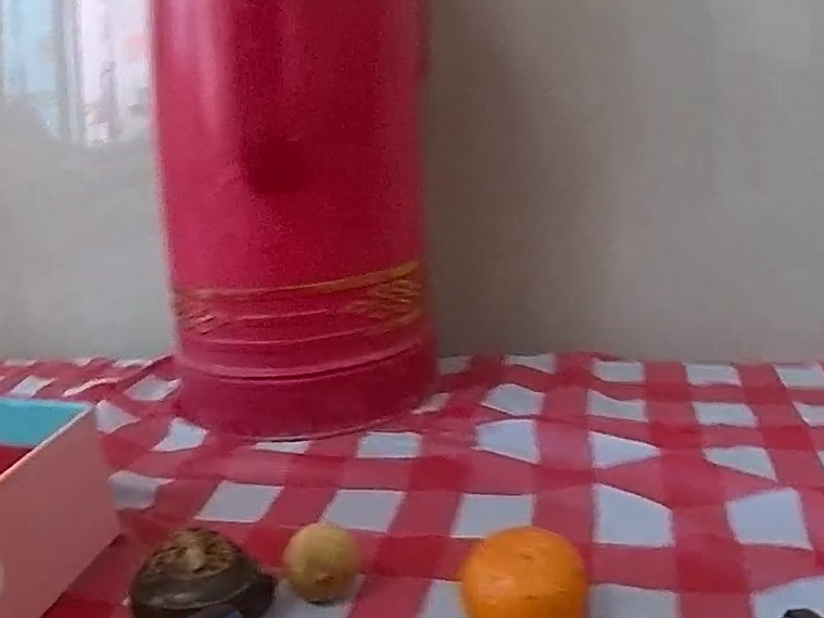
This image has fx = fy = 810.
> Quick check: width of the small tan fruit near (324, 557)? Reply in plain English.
In reality, the small tan fruit near (324, 557) is 2.5 cm wide.
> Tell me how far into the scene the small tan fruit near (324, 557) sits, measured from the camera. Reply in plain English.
The camera depth at the small tan fruit near (324, 557) is 26.3 cm.
